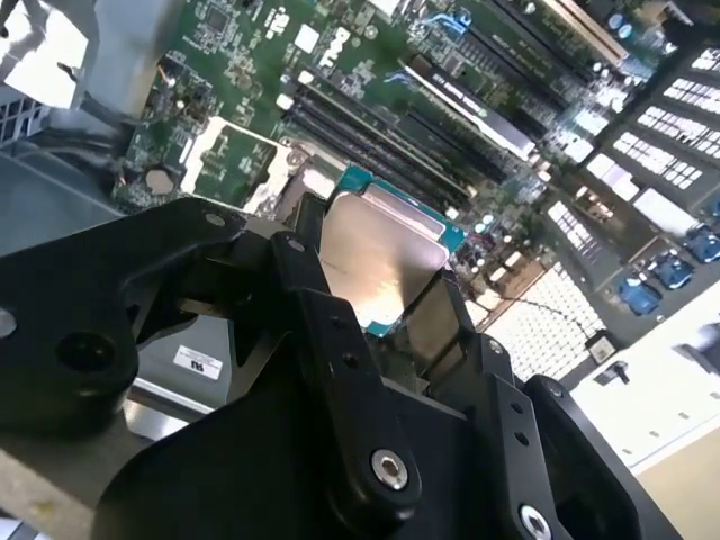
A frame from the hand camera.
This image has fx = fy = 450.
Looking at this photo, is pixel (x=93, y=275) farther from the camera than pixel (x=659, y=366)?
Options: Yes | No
No
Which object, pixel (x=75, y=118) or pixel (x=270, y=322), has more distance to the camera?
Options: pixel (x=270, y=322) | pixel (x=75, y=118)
pixel (x=75, y=118)
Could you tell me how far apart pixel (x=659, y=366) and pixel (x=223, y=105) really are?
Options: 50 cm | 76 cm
50 cm
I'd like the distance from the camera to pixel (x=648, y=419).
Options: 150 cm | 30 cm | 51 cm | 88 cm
51 cm
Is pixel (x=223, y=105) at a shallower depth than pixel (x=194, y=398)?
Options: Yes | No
No
